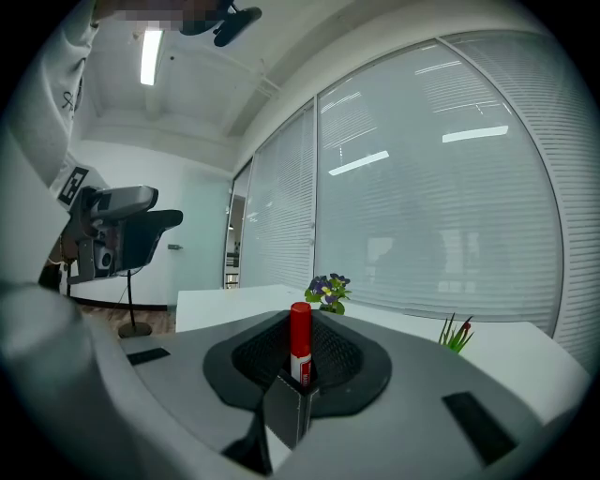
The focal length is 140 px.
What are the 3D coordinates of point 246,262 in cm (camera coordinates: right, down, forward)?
(-56.9, 22.3, 142.0)

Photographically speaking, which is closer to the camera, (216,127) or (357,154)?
(357,154)

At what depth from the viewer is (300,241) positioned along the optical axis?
85.4 cm

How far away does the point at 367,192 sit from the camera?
1.888 ft

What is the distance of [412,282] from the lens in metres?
0.41

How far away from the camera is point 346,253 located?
2.071ft

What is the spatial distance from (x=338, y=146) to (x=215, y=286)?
248.3 centimetres

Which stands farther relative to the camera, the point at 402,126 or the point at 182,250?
the point at 182,250

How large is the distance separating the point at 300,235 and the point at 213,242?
188.6cm

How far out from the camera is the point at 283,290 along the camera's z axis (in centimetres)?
77.1

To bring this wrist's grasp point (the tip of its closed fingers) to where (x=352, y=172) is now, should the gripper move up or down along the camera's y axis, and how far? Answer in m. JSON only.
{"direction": "up", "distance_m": 0.399}

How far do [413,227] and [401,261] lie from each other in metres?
0.13

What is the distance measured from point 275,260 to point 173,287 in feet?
6.14

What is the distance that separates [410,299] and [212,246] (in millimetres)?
2474

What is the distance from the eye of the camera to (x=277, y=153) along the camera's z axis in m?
1.22

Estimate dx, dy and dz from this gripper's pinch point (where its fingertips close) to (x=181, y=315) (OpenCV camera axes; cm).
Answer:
(-32.9, 15.6, 19.6)

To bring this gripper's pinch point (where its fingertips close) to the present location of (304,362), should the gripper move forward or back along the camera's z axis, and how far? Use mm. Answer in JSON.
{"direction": "back", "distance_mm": 20}

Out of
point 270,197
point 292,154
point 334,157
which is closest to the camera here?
point 334,157

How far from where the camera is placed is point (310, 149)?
0.88 meters

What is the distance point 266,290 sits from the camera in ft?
2.42

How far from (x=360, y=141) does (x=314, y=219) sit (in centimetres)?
49.1

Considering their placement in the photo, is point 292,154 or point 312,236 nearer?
point 312,236

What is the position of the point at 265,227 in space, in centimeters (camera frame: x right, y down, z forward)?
(-29.6, -12.3, 118.6)

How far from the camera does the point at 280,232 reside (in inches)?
39.86

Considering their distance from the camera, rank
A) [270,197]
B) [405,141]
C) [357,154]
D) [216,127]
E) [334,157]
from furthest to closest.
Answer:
[216,127]
[270,197]
[334,157]
[357,154]
[405,141]

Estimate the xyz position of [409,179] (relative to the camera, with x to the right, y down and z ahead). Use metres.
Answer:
(0.423, -0.242, 0.446)

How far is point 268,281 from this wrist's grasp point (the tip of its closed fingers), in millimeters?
1021
